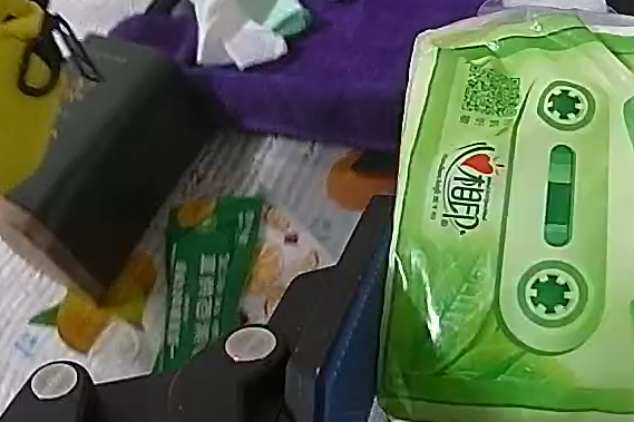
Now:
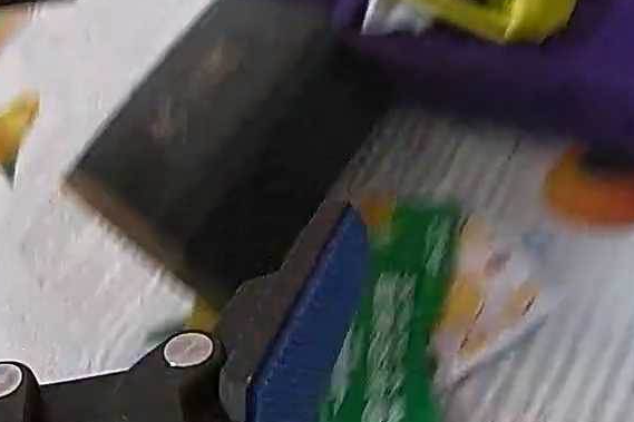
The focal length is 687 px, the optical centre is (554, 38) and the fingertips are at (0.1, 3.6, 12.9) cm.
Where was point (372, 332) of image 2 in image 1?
[197, 297]
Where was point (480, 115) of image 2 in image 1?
[284, 129]
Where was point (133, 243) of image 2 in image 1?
[18, 250]
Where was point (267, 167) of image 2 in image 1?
[118, 173]
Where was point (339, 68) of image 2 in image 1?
[176, 93]
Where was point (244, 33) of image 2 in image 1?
[101, 68]
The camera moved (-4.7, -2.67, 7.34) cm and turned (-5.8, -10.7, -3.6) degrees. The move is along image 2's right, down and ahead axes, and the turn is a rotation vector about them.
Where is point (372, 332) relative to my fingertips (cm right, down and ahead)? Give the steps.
Same point in image 1: (197, 297)
Lens distortion: too large to triangulate
Depth by eye ≈ 22.5 cm
Right of the camera ≈ -6.5 cm
Down from the camera ≈ 10.6 cm
From the fingertips = (right, down, depth) − fingertips = (-6.5, 10.6, 22.5) − (0.1, 3.6, 12.9) = (-6.6, 7.0, 9.6) cm
Between the fingers? no
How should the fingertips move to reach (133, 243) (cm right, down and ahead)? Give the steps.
Same point in image 1: (18, 250)
Lens distortion: too large to triangulate
Depth by eye ≈ 19.8 cm
Right of the camera ≈ -14.6 cm
Down from the camera ≈ 7.1 cm
From the fingertips = (right, down, depth) − fingertips = (-14.6, 7.1, 19.8) − (0.1, 3.6, 12.9) = (-14.7, 3.5, 6.9) cm
Between the fingers? no
